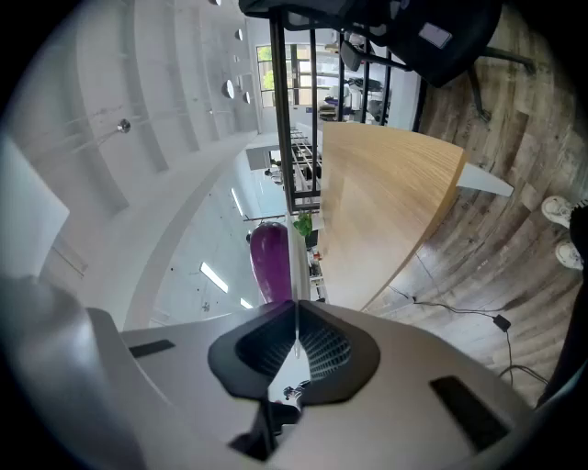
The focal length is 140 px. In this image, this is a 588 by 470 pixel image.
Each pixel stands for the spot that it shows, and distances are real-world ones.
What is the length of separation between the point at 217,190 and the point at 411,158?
5.511 m

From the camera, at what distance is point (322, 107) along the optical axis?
5275 millimetres

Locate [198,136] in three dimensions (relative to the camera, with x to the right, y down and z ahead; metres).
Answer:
(-2.903, -2.871, 3.176)

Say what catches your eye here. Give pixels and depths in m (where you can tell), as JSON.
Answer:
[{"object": "plate", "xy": [295, 274]}, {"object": "table", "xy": [387, 212], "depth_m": 0.304}, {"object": "eggplant", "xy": [269, 261]}]

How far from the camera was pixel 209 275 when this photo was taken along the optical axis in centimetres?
236.2

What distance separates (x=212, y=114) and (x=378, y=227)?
6426 millimetres

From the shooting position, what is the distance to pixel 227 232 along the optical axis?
16.747 feet

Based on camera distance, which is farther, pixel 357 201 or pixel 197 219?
pixel 197 219

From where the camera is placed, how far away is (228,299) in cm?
420.1

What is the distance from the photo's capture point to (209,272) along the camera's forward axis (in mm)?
2417

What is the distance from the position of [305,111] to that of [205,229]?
7.169 meters

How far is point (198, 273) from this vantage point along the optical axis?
9.841 feet

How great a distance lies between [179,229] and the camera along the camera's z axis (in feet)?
3.602

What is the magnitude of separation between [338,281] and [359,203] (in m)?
0.512

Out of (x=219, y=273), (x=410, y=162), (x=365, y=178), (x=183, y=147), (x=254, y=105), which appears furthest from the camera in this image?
(x=254, y=105)

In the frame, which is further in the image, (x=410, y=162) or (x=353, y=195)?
(x=353, y=195)

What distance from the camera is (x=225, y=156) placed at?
2428 millimetres

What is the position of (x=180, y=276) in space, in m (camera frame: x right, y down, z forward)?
(-2.422, 0.954, 2.354)
